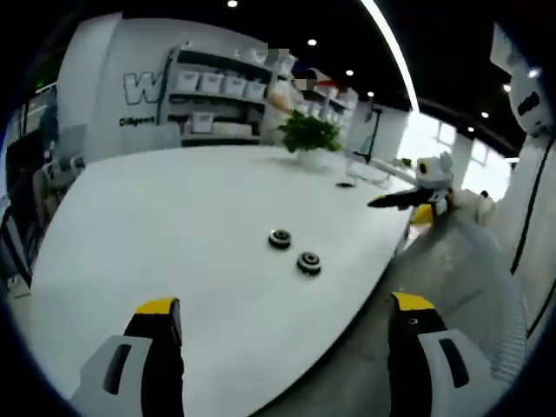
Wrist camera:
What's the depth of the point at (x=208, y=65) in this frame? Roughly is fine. approximately 186 centimetres
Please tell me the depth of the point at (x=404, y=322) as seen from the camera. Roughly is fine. approximately 7 centimetres
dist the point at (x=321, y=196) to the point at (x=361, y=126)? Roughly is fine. approximately 519 centimetres
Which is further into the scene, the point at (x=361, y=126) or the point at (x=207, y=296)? the point at (x=361, y=126)
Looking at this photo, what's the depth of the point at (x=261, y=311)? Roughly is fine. approximately 21 centimetres
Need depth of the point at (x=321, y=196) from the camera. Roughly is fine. approximately 63 centimetres
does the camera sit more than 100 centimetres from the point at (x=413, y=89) yes
